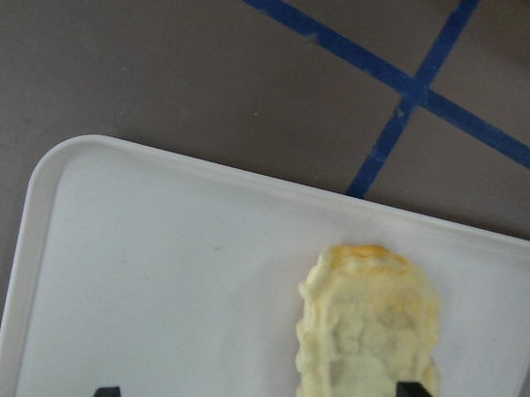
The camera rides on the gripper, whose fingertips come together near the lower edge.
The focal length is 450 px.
The bread: how far above or below the gripper axis, as the wrist camera sees it? A rough figure will do.
Answer:
up: 5 mm
how far is the bread off the gripper centerline, left or right?
A: left: 57 mm
B: right: 57 mm
Answer:
B
How far forward along the approach axis does the bread sit relative to the gripper's fingertips?
A: 28 mm
B: 55 mm
C: 109 mm
Answer:
B
